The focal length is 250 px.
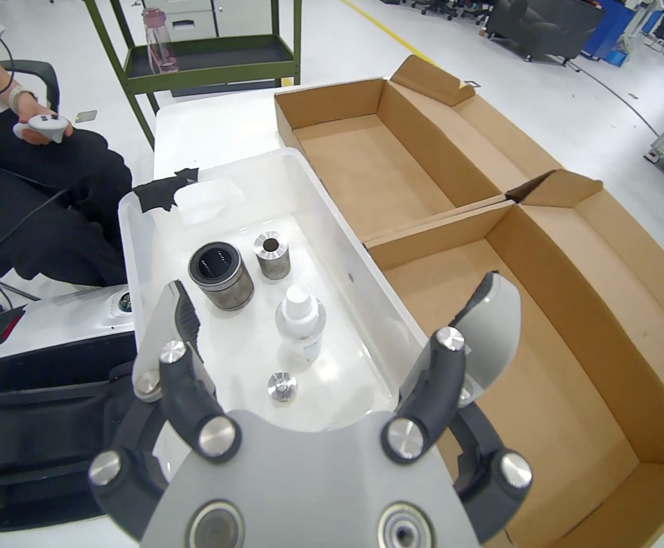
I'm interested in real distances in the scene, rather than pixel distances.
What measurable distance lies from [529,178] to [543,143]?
1.585 m

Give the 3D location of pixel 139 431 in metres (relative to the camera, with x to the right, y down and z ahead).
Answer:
(-0.059, 0.048, 0.072)

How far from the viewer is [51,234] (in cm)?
40.7

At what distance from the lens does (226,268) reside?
27.9cm

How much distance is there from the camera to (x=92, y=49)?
5.632 ft

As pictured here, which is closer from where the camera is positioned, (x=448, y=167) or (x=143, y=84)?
(x=448, y=167)

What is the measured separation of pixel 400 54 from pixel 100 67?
7.750ft

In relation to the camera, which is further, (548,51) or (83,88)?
(548,51)

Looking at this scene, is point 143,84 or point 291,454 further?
point 143,84

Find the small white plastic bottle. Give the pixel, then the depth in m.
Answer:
(302,323), 0.172 m

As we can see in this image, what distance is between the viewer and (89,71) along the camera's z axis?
1.554m

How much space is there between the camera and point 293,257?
32.6 cm

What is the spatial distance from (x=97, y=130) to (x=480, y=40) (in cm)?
345.5

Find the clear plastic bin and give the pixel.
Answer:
(332,206)

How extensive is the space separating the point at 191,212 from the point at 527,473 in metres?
0.332

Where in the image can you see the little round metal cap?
(282,386)

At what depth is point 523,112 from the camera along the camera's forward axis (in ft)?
5.486

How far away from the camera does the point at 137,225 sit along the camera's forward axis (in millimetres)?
242

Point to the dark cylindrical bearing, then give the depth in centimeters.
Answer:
(221, 281), 22.9 centimeters

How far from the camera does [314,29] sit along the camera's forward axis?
2.118 metres

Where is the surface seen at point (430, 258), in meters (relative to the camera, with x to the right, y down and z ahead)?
(0.129, -0.020, 0.335)
